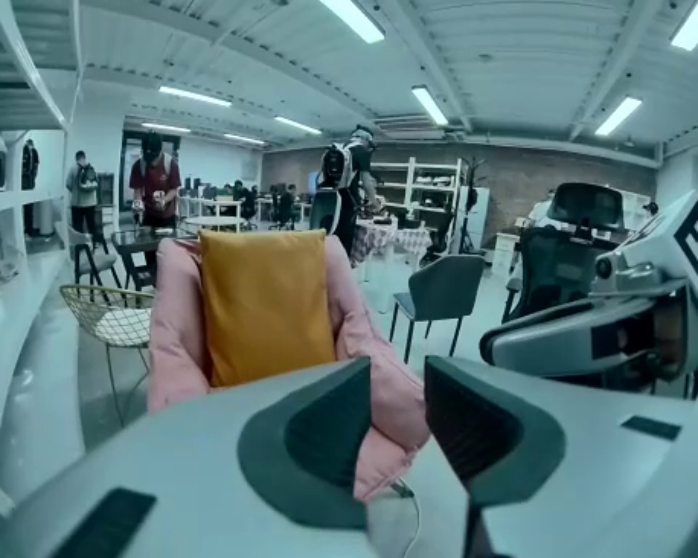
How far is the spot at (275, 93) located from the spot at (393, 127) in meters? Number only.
2.37
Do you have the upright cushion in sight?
yes
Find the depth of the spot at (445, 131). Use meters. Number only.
3.47
